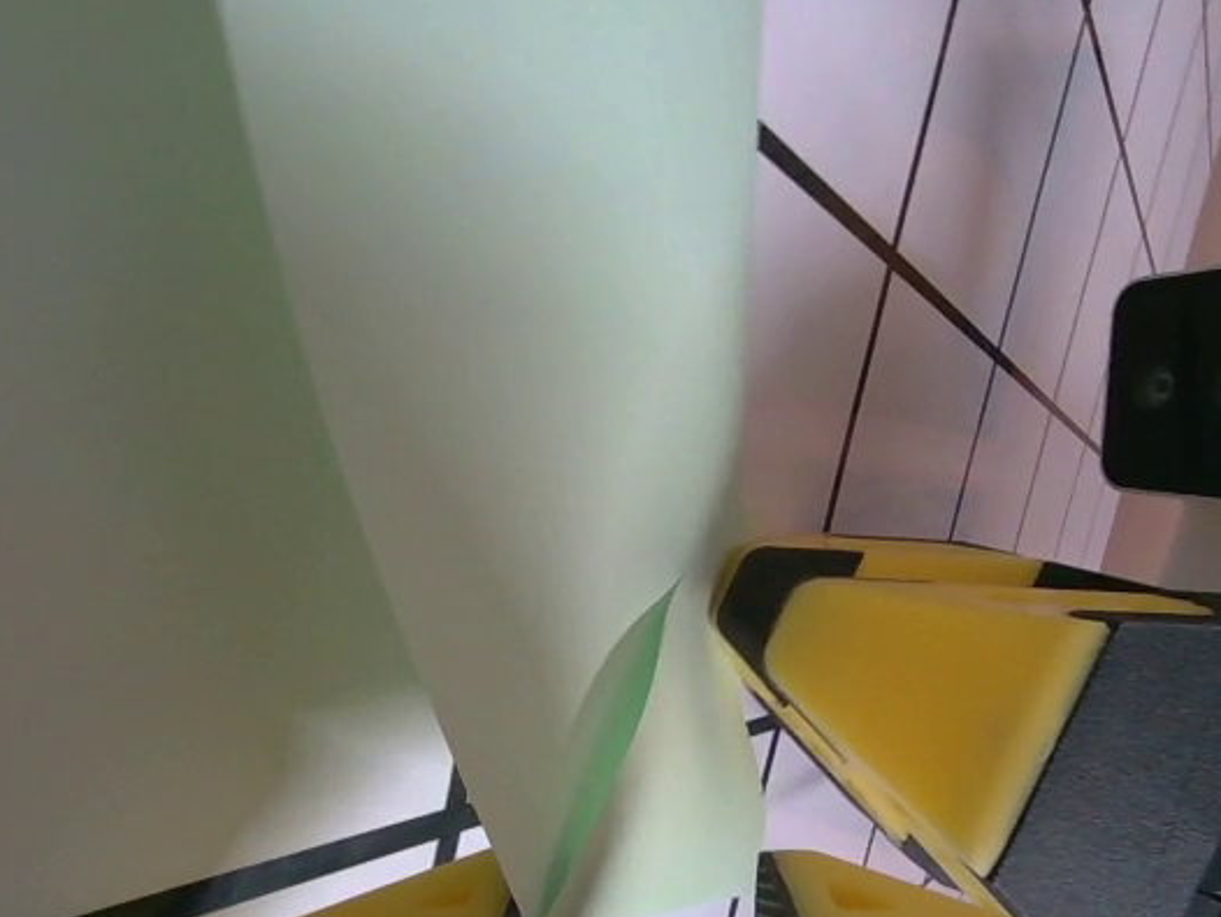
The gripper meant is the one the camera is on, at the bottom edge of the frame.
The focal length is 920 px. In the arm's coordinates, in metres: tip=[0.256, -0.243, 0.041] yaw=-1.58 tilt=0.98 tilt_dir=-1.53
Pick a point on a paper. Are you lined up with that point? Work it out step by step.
Paper: at (509, 179)
Spot straight below the gripper: (426, 777)
Gap right in the image ≈ 0.016 m
Gap up in the image ≈ 0.067 m
Image right, in the arm's axes = (cos(yaw), sin(yaw)) = (cos(-1.58), sin(-1.58)) = (-0.009, -1.000)
Image up, in the arm's axes = (-sin(yaw), cos(yaw)) = (1.000, -0.009)
Move = gap right × image right + gap up × image up = 0.016 × (-0.009, -1.000) + 0.067 × (1.000, -0.009) = (0.067, -0.017) m
Target = tip + move = (0.256, -0.243) + (0.067, -0.017) = (0.323, -0.260) m
Length of the move = √(0.067² + (-0.017)²) = 0.069 m
Lined up (within 0.02 m)? 0.069 ≥ 0.02, so no
